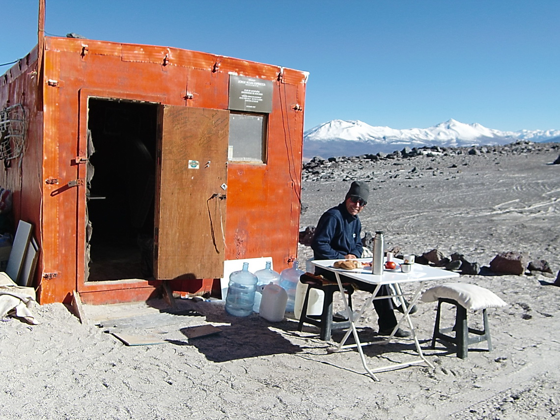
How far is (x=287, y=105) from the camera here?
7.63 metres

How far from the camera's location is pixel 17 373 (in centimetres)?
453

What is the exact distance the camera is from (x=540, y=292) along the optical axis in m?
7.71

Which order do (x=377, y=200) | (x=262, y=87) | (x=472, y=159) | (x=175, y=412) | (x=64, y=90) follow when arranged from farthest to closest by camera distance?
(x=472, y=159) → (x=377, y=200) → (x=262, y=87) → (x=64, y=90) → (x=175, y=412)

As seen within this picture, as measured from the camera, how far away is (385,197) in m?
19.5

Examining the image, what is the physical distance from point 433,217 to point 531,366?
35.8 feet

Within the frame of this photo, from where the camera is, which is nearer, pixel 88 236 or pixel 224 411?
pixel 224 411

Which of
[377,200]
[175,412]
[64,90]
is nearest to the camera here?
[175,412]

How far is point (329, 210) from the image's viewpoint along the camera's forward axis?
19.0 feet

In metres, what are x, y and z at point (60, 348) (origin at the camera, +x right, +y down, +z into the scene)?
(-2.06, 1.29, 5.16)

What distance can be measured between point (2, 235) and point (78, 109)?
2.62 m

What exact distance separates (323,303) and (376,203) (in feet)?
41.9

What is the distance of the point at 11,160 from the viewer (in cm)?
802

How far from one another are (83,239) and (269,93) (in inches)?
120

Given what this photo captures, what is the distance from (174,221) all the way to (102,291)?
1.18 meters

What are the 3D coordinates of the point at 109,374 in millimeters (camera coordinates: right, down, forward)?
(-1426, 1370, 4602)

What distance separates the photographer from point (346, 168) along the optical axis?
28.3m

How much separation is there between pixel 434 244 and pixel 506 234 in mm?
2379

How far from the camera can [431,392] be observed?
14.7 feet

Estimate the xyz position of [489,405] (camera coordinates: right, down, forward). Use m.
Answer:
(1.61, 1.50, 4.23)

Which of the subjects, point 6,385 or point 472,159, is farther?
point 472,159

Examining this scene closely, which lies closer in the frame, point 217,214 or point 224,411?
point 224,411

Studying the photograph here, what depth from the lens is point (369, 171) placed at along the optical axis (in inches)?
1058
